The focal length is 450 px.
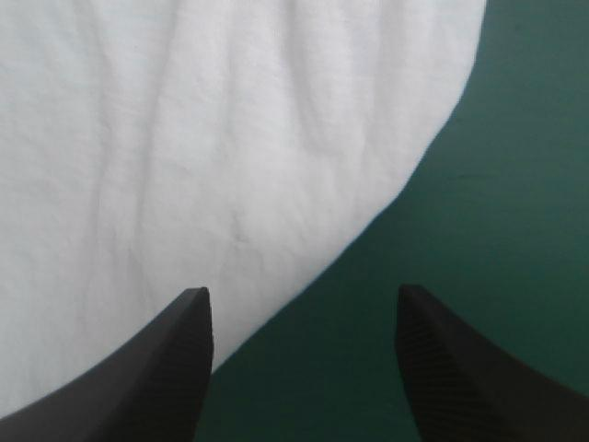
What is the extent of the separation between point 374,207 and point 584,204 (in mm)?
80

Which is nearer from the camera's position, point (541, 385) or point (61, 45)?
point (541, 385)

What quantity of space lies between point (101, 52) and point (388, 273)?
0.445 feet

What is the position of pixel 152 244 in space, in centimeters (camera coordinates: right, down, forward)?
(-5.5, 1.7, 17.6)

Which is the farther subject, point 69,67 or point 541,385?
point 69,67

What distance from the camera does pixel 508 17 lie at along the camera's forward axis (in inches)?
6.20

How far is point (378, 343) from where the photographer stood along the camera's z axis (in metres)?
0.19

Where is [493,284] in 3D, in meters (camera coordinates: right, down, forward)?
(0.079, 0.033, 0.180)

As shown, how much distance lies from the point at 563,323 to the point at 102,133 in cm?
19.3

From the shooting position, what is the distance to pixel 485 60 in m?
0.16

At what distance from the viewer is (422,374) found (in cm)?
10.0

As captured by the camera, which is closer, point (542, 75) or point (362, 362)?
point (542, 75)

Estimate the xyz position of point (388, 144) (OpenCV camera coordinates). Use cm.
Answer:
(3.3, -1.9, 15.6)

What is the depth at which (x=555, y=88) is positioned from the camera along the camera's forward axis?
0.16 m

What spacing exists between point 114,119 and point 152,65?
24 millimetres

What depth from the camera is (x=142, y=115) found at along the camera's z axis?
0.17 metres

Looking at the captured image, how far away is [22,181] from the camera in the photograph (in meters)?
0.17

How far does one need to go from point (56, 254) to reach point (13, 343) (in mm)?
46

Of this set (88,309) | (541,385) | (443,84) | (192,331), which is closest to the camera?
(541,385)

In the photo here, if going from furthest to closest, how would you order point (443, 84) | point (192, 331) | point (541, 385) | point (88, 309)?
point (88, 309)
point (443, 84)
point (192, 331)
point (541, 385)

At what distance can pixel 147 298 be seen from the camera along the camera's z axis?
181 mm

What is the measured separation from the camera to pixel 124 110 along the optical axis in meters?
0.17

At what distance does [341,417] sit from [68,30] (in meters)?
0.19
